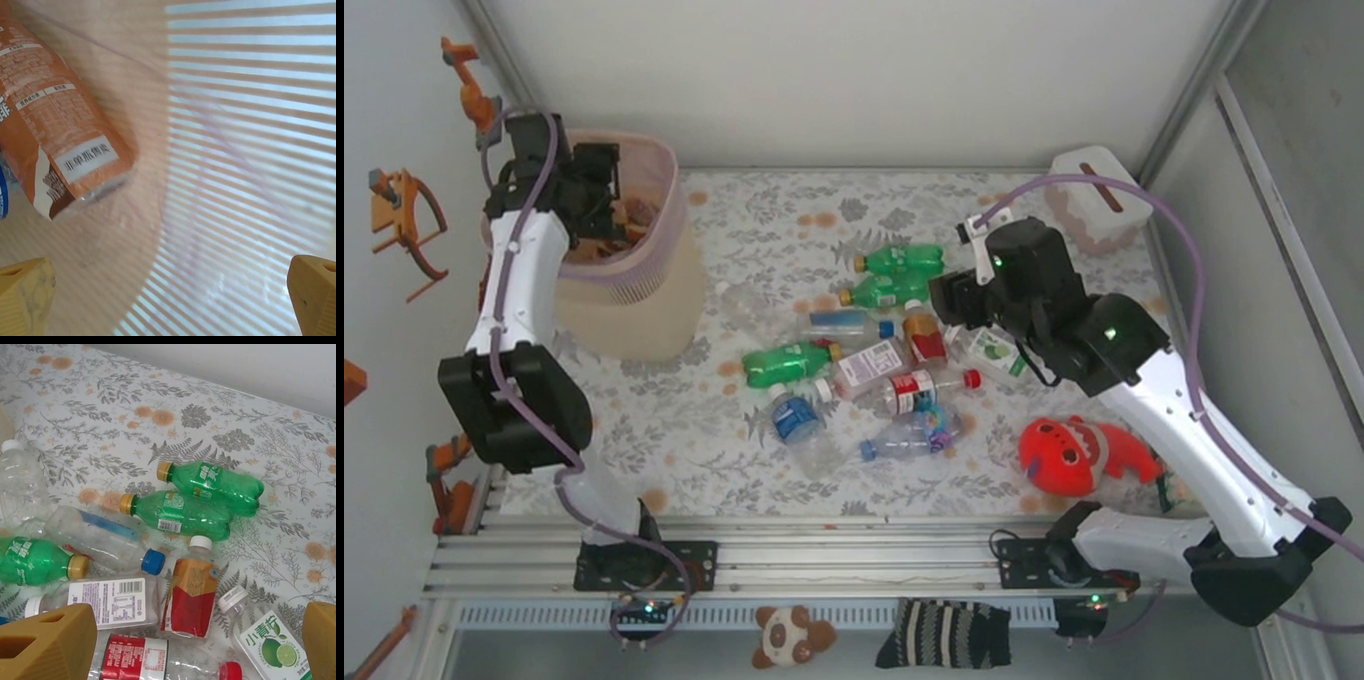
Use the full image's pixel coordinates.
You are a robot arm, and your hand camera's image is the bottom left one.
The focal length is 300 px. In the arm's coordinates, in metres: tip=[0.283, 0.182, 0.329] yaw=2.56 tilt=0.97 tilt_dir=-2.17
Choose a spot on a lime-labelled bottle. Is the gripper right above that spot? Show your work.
Lime-labelled bottle: pixel (269, 647)
Spot straight below the gripper: (190, 661)
Gap right in the image: about 0.090 m
Gap up in the image: about 0.015 m
Image right, in the arm's axes = (cos(yaw), sin(yaw)) = (cos(2.56), sin(2.56)) = (-0.836, 0.549)
Image up, in the arm's axes = (-sin(yaw), cos(yaw)) = (-0.549, -0.836)
Move = gap right * image right + gap up * image up = 0.090 * (-0.836, 0.549) + 0.015 * (-0.549, -0.836) = (-0.083, 0.037) m
New position = tip + move = (0.283, 0.182) + (-0.083, 0.037) = (0.200, 0.219) m
Length of the move = sqrt((-0.083)^2 + 0.037^2) = 0.091 m
Lined up (within 0.02 m)? 0.091 >= 0.02, so no
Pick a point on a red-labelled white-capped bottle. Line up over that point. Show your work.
Red-labelled white-capped bottle: pixel (191, 594)
Spot straight below the gripper: (190, 661)
Gap right in the image: about -0.001 m
Gap up in the image: about 0.070 m
Image right, in the arm's axes = (cos(yaw), sin(yaw)) = (cos(2.56), sin(2.56)) = (-0.836, 0.549)
Image up, in the arm's axes = (-sin(yaw), cos(yaw)) = (-0.549, -0.836)
Move = gap right * image right + gap up * image up = -0.001 * (-0.836, 0.549) + 0.070 * (-0.549, -0.836) = (-0.038, -0.059) m
New position = tip + move = (0.283, 0.182) + (-0.038, -0.059) = (0.245, 0.123) m
Length of the move = sqrt((-0.038)^2 + (-0.059)^2) = 0.070 m
Lined up before the move (within 0.02 m)? 0.070 >= 0.02, so no
